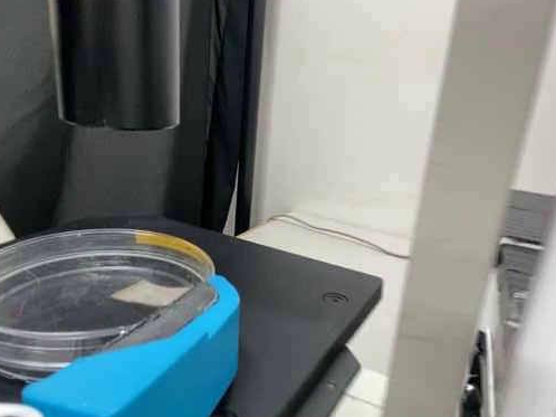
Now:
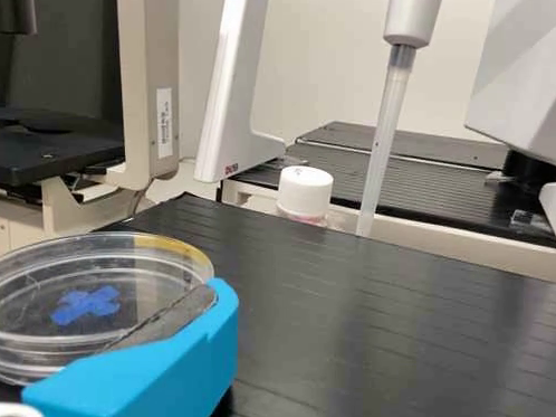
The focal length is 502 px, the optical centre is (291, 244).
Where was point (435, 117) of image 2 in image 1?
out of view
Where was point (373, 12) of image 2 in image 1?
out of view
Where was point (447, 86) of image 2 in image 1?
out of view
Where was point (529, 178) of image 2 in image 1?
out of view
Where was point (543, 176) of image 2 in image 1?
out of view
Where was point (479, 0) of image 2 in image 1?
out of view
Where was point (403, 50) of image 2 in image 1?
out of view
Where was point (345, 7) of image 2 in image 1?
out of view
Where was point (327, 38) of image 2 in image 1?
out of view
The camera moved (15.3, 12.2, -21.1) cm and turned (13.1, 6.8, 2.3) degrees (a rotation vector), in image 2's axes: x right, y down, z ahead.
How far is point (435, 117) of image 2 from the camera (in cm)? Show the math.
Match in image 1: out of view, so can't triangulate
Estimated depth: about 108.5 cm
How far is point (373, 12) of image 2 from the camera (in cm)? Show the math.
Match in image 1: out of view, so can't triangulate
Estimated depth: about 107.4 cm
